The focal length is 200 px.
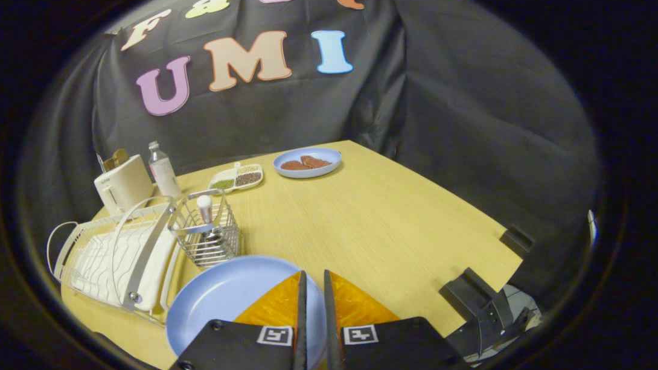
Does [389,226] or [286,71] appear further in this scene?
[286,71]

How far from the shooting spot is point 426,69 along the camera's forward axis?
68.2 centimetres

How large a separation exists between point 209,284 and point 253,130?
0.701m

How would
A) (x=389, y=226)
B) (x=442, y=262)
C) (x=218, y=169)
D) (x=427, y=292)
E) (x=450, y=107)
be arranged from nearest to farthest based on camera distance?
(x=427, y=292)
(x=442, y=262)
(x=389, y=226)
(x=218, y=169)
(x=450, y=107)

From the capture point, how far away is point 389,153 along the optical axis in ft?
3.136

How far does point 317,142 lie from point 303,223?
562 millimetres

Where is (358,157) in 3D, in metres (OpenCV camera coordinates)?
(0.095, -0.101, 0.616)

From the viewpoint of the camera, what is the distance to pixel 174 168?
67.6cm

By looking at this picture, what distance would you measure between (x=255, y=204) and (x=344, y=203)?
0.190 metres

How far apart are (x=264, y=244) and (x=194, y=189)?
0.359m

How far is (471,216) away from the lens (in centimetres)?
32.7

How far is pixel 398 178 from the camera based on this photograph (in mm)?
477

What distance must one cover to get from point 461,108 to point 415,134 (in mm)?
302

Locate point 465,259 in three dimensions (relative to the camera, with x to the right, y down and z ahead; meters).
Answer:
(0.221, 0.130, 0.238)

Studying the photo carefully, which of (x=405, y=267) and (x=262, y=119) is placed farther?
(x=262, y=119)

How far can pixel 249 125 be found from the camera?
0.720 m

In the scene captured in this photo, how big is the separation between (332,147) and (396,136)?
414 millimetres

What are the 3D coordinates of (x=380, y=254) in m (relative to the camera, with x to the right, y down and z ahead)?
(0.079, 0.117, 0.272)

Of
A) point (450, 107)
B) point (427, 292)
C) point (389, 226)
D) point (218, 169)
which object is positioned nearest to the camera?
point (427, 292)

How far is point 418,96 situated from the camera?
792 millimetres

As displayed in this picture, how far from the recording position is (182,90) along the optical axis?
0.543 metres

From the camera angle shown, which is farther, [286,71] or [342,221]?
[286,71]

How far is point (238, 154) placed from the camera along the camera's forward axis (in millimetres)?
759
